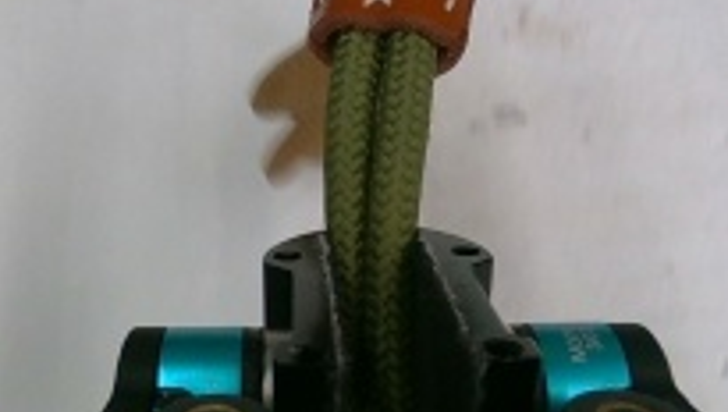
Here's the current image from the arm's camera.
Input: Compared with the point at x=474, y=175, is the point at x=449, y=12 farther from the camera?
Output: No
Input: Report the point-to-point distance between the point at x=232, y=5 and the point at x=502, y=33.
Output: 7.8 centimeters
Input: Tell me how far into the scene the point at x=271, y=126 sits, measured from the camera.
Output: 20.9 centimeters
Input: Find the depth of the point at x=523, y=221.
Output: 20.1 centimeters
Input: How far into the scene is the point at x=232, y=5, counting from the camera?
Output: 22.7 centimeters
